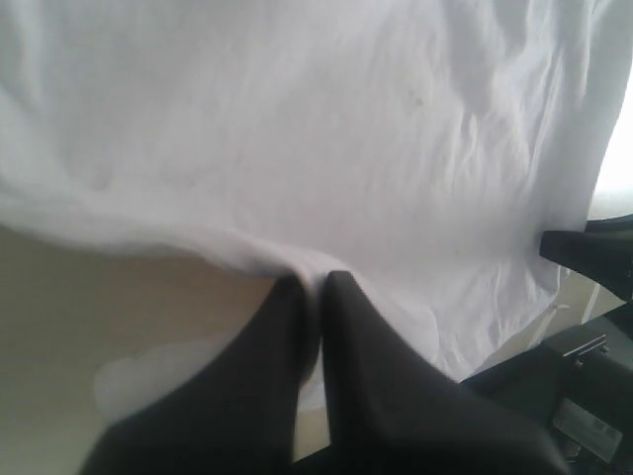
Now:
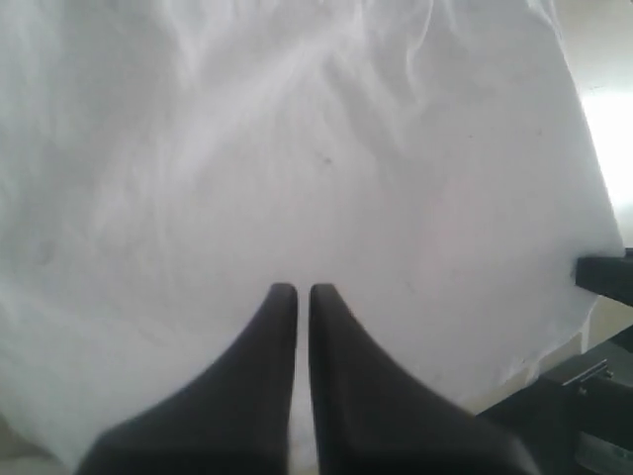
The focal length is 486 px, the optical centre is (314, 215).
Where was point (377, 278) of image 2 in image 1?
[430, 237]
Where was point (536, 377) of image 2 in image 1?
[538, 343]
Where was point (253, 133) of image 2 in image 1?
[349, 59]
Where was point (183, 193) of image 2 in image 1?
[262, 122]
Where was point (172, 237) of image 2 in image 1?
[241, 171]
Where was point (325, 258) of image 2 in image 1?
[387, 212]
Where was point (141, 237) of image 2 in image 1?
[209, 167]
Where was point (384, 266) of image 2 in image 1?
[439, 226]
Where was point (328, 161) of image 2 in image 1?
[417, 104]
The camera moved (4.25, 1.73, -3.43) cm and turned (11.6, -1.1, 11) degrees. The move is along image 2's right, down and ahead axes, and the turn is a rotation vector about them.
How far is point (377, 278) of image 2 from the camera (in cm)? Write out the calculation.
In image 1: (430, 237)
Lens distortion: small
With the camera's turn undone = (430, 237) rotated by (-11.6, 1.1, -11) degrees = (455, 313)
Parallax in x = 455 − 377 = 78 px
Pixels from centre = 455 − 314 = 141 px
Depth = (focal length × move right − pixels from centre × move ahead) / parallax = (486 × 4.25 − 141 × (-3.43)) / 78 = (2065.5 − (-483.63)) / 78 = 2549.13 / 78 = 32.7 cm
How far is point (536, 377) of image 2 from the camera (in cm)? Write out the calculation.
In image 1: (538, 343)
Lens distortion: small
With the camera's turn undone = (538, 343) rotated by (-11.6, 1.1, -11) degrees = (597, 405)
Parallax in x = 597 − 536 = 61 px
Pixels from centre = 597 − 314 = 283 px
Depth = (focal length × move right − pixels from centre × move ahead) / parallax = (486 × 4.25 − 283 × (-3.43)) / 61 = (2065.5 − (-970.69)) / 61 = 3036.19 / 61 = 49.8 cm
